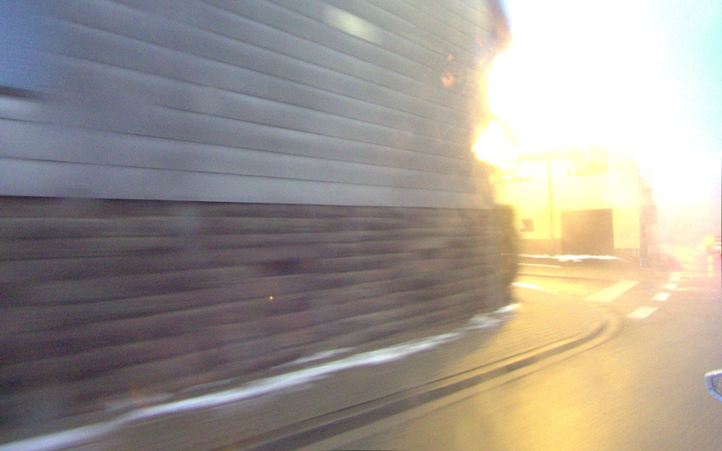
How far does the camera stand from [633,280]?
19.2m

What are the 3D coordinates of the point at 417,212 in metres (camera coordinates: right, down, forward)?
(0.82, -0.23, 5.69)

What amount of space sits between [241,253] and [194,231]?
1.70ft

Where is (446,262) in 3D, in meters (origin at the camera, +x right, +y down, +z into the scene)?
(1.36, 0.54, 6.12)

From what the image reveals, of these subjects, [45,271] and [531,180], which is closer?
[45,271]

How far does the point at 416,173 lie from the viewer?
5.65 metres

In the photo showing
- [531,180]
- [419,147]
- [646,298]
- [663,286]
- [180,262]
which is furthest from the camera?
[531,180]

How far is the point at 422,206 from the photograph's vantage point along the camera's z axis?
5716 millimetres

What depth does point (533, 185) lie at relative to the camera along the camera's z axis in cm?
2164

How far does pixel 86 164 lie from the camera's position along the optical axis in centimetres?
300

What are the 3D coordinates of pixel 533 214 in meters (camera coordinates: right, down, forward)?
(9.93, -0.80, 21.66)

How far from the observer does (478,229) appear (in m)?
6.72

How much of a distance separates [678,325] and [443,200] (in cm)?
446

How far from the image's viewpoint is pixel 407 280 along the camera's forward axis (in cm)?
545

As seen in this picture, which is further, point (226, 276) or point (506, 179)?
point (506, 179)

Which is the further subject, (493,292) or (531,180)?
(531,180)

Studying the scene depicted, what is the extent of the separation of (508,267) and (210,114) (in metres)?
6.25

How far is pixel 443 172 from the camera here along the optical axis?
6.09m

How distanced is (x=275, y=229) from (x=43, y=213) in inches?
76.5

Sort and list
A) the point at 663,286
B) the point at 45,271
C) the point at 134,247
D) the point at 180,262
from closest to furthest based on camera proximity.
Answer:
the point at 45,271
the point at 134,247
the point at 180,262
the point at 663,286

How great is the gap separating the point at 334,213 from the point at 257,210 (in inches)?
39.7

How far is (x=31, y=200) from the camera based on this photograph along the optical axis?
280 cm

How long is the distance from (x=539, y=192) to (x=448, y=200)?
17.7m
